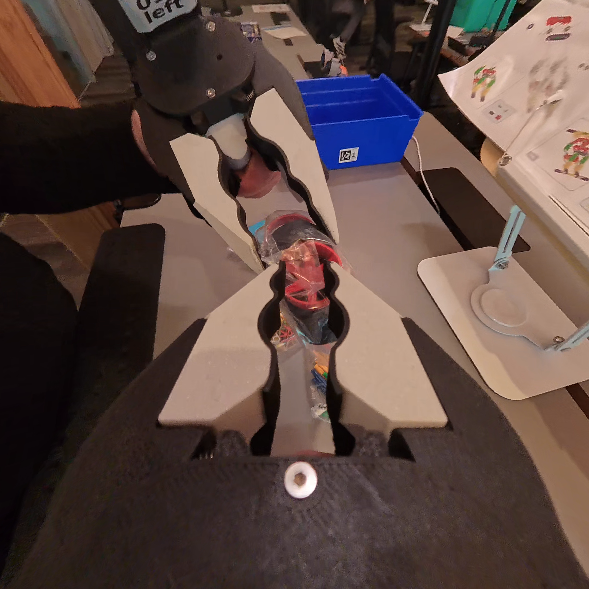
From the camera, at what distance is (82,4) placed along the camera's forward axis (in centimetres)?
352.3

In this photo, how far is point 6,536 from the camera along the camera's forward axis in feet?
0.890

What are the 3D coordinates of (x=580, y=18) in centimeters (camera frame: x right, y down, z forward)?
(32.4, -31.1, 29.2)

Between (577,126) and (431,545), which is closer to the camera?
(431,545)

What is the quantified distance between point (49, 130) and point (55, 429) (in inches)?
11.73

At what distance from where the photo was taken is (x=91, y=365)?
1.111 feet

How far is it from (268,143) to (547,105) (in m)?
0.343

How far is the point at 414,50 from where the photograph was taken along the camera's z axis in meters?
2.064

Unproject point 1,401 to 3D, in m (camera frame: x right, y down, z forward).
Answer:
(-0.248, 0.091, 0.245)

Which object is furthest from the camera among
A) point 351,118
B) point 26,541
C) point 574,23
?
point 351,118

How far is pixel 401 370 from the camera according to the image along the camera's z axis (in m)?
0.075

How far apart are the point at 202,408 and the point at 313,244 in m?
0.108

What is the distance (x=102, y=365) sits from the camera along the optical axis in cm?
33.9

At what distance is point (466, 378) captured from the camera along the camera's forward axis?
72 mm

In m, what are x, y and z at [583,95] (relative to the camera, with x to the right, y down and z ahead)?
(0.298, -0.204, 0.268)

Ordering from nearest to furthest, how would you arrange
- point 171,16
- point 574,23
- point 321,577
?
point 321,577 → point 171,16 → point 574,23

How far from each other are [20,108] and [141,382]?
0.360 metres

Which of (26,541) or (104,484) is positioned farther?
(26,541)

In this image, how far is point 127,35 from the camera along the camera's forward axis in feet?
5.333

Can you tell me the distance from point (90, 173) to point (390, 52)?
2746mm

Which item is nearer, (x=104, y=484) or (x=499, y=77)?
(x=104, y=484)

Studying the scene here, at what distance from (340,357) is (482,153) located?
15.36 inches

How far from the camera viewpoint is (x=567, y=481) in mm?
275
